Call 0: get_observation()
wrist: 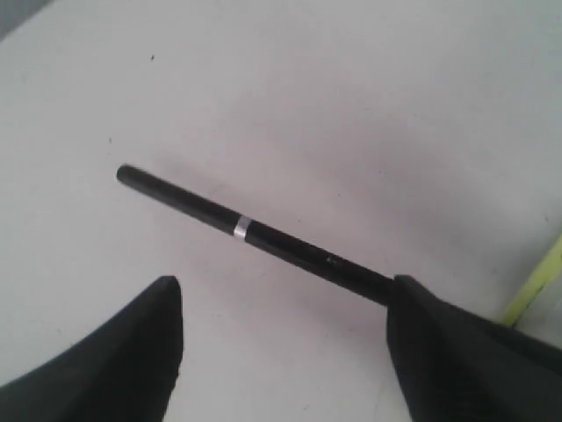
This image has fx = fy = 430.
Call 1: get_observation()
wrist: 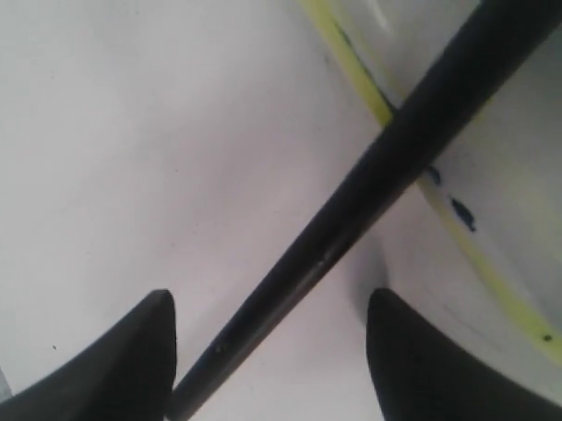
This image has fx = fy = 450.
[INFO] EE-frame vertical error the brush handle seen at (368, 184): 4 cm up
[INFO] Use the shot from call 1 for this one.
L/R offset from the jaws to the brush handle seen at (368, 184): 2 cm to the right
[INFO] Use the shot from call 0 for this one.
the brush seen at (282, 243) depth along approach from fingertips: 5 cm
